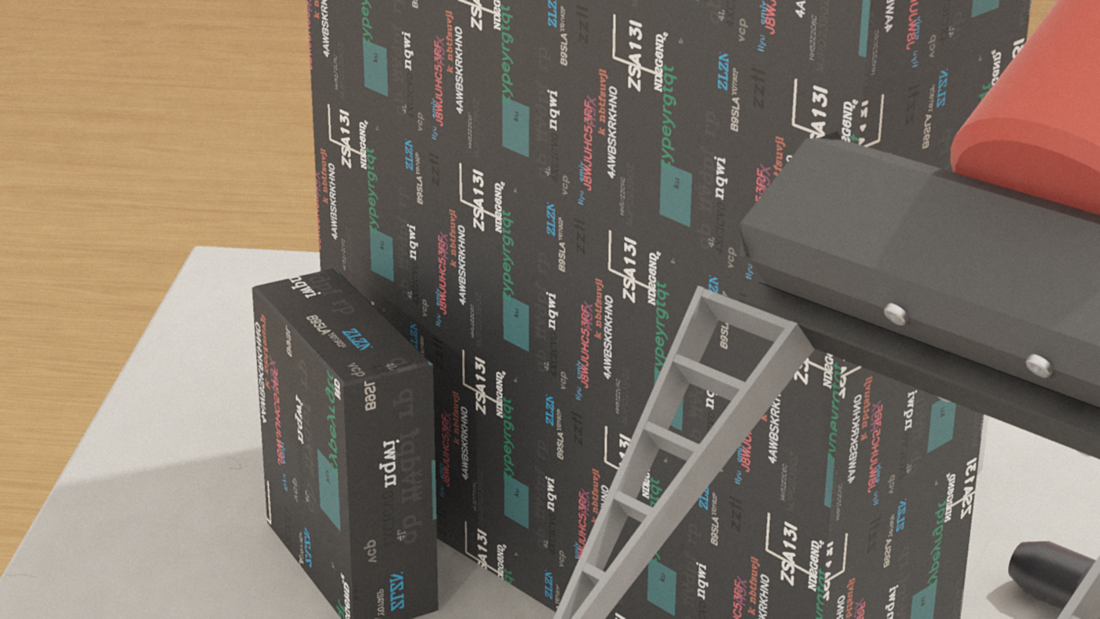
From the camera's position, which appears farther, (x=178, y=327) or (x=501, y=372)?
(x=178, y=327)

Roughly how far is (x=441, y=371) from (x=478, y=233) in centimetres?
5.3

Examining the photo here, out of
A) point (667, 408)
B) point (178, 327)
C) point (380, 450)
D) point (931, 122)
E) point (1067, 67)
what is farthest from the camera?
point (178, 327)

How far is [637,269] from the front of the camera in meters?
0.544

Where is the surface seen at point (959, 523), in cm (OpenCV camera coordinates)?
(10.8, 5.6, 56.7)

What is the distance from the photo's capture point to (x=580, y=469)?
1.931 feet

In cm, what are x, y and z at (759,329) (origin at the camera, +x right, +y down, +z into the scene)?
(4.4, 0.4, 44.7)

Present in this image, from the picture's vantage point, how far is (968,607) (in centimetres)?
62.4

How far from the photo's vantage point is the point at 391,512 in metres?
0.596

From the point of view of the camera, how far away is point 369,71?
602 millimetres

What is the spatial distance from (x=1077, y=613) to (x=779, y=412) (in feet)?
0.534

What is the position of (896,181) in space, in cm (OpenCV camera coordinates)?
(6.9, -2.5, 42.8)

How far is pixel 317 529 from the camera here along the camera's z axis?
617 millimetres

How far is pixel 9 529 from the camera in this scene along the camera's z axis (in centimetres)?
204.1

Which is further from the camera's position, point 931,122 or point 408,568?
point 408,568

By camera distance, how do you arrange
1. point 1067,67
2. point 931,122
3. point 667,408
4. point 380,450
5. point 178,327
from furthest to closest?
point 178,327
point 380,450
point 931,122
point 667,408
point 1067,67

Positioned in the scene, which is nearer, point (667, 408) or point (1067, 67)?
point (1067, 67)

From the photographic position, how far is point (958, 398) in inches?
16.19

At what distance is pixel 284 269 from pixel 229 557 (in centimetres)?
19.4

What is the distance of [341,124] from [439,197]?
0.145ft

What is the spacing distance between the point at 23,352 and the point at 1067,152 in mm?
2072

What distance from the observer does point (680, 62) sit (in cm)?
50.9

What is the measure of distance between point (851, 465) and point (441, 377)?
0.149 m
